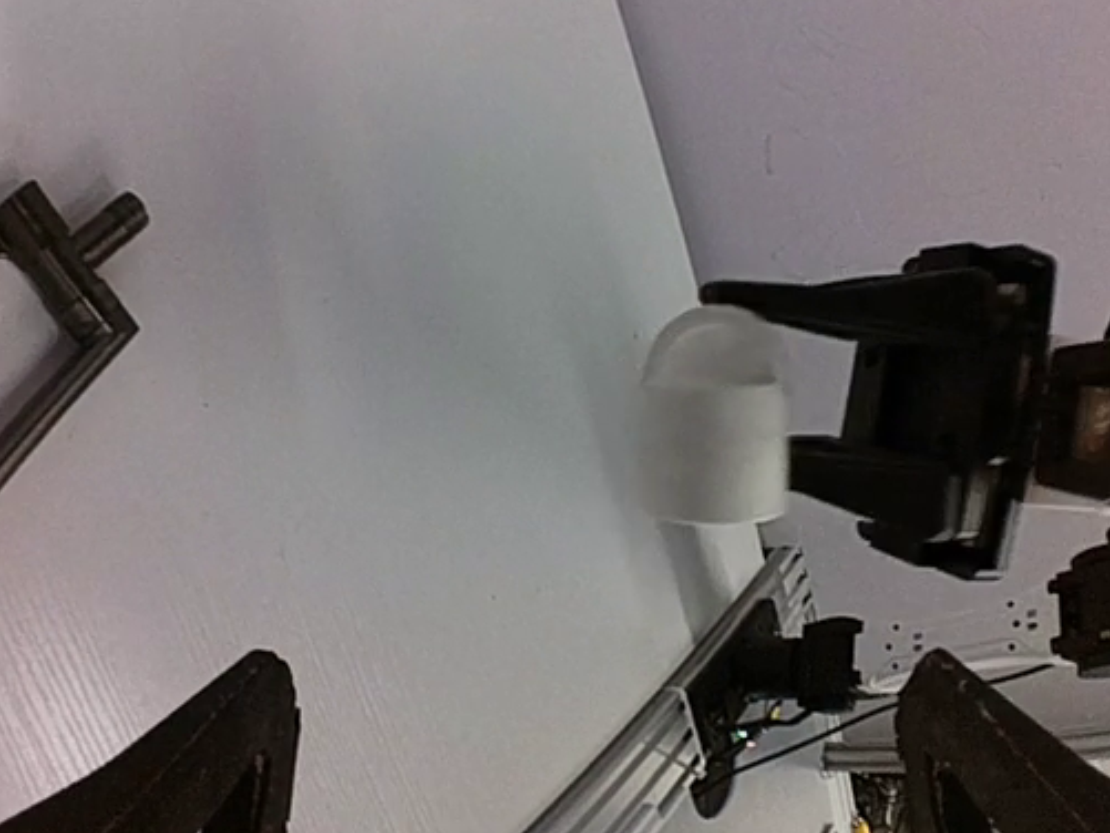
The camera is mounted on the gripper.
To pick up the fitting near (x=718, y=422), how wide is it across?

0.035 m.

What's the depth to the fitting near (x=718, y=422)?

0.162 m.

